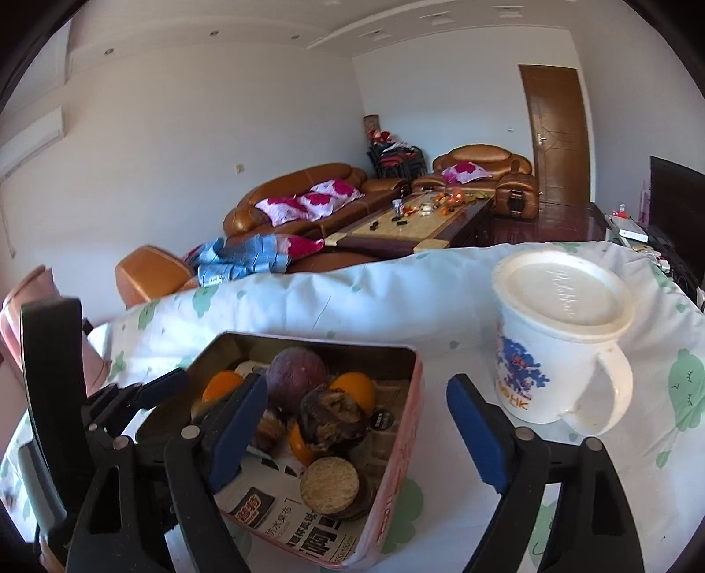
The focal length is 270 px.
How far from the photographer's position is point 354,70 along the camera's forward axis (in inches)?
130.69

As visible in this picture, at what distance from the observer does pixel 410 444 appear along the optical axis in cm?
15.3

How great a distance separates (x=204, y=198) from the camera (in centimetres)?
221.9

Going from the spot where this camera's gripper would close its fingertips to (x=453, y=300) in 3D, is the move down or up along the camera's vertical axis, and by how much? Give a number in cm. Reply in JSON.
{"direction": "up", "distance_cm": 3.9}

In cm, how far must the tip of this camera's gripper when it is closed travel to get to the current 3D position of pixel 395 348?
6.8

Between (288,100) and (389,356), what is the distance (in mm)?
3689

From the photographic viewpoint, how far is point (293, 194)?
8.716 ft

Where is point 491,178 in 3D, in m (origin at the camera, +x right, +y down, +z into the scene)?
(1.641, -1.508, 2.722)

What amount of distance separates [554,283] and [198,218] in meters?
2.779

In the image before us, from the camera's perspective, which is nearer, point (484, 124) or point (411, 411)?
point (411, 411)

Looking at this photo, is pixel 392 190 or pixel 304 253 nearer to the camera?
pixel 304 253

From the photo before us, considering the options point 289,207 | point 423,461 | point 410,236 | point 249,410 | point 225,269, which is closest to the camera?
point 249,410

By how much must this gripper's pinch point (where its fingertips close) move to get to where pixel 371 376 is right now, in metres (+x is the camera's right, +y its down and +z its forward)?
(0.012, 0.024, 0.091)

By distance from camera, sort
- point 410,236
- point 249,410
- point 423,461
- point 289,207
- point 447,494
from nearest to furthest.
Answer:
point 249,410
point 447,494
point 423,461
point 410,236
point 289,207

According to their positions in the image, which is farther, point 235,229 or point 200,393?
point 235,229

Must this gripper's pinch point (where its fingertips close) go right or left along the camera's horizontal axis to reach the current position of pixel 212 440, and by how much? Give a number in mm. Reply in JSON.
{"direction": "left", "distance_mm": 44}

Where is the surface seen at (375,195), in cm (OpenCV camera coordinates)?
(22.2, -121.6, 288.7)

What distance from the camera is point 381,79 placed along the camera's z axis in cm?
323.3

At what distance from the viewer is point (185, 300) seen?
12.64 inches

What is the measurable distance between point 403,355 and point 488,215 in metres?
2.104

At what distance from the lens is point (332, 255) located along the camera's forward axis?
1502 mm

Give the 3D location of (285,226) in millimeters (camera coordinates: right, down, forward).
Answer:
(-572, -627, 2098)

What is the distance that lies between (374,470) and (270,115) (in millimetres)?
3496

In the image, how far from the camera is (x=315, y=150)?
316.1 centimetres

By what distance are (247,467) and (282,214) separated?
91.19 inches

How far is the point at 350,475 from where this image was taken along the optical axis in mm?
122

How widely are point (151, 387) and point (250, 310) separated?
14.8 centimetres
